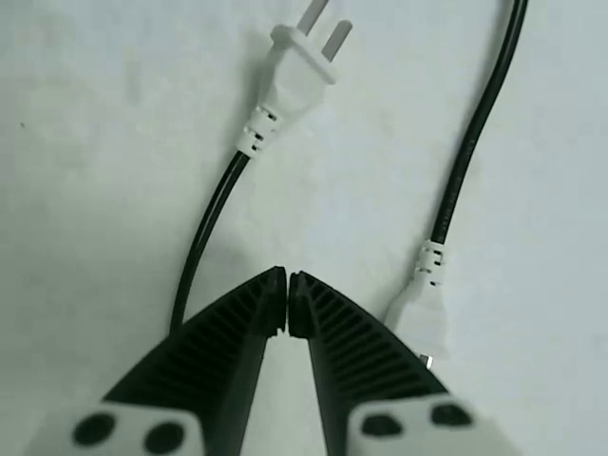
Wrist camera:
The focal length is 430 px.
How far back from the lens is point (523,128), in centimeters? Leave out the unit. 16.6
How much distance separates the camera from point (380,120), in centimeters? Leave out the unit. 15.8
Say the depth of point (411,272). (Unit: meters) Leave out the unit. 0.160
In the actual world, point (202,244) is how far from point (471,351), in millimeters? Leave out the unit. 107
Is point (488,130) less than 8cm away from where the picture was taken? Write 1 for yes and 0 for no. 0
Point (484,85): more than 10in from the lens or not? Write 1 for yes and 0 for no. 0
